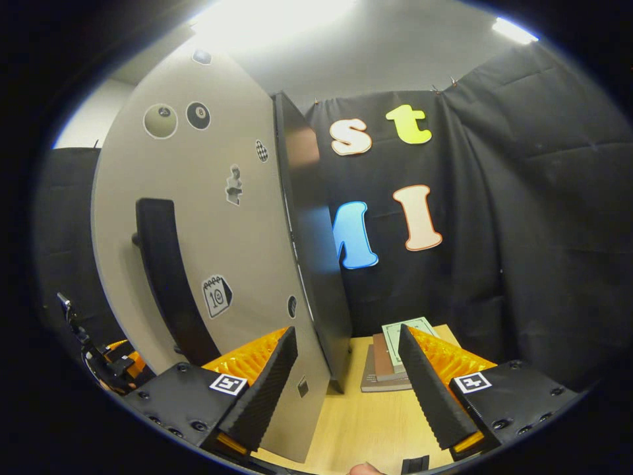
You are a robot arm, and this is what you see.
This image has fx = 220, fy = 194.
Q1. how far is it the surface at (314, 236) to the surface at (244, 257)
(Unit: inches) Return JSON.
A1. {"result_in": 9.2}

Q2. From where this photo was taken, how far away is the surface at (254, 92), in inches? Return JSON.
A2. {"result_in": 11.9}

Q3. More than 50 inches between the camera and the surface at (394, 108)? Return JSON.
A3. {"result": false}

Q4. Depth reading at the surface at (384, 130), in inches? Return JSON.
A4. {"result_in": 31.0}

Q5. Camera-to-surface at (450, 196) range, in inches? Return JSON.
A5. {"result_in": 28.0}

